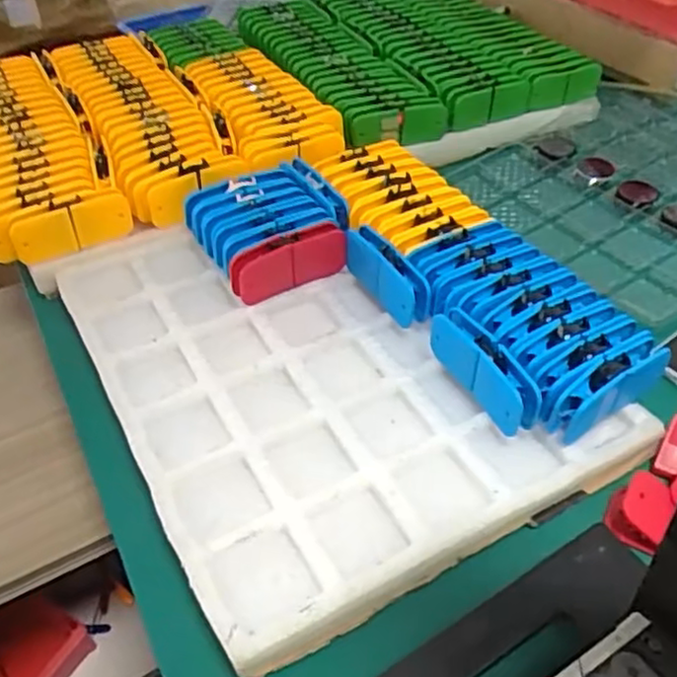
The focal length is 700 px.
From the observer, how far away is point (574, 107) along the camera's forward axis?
0.895 m

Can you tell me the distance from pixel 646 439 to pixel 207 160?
0.484 metres

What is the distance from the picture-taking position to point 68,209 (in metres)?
0.656

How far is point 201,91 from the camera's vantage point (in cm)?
84.2

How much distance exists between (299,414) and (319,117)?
39.6 cm

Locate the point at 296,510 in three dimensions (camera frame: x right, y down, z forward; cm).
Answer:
(-2.8, 11.6, 47.2)

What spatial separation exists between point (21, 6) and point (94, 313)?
1.251 meters

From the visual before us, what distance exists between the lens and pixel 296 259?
2.061ft

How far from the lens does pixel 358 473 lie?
0.500 meters

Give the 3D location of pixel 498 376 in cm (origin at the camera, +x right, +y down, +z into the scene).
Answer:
(11.7, 2.8, 51.2)

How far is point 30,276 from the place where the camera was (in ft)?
2.211

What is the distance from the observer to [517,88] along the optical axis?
867 millimetres

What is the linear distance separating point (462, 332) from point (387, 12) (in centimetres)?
66.8

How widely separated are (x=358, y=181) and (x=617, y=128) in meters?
0.393

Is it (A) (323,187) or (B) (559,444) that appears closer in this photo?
(B) (559,444)

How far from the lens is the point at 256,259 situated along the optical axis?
0.599 metres

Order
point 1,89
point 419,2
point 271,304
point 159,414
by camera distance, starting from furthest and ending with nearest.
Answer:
point 419,2 > point 1,89 > point 271,304 > point 159,414

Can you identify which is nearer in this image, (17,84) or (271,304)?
(271,304)

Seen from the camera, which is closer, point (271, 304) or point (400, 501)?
point (400, 501)

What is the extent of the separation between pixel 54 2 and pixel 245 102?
3.476 feet

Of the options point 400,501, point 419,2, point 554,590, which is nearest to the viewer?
point 554,590

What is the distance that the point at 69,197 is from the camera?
663mm

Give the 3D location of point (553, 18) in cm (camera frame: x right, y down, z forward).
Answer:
(33.0, -49.3, 107.6)
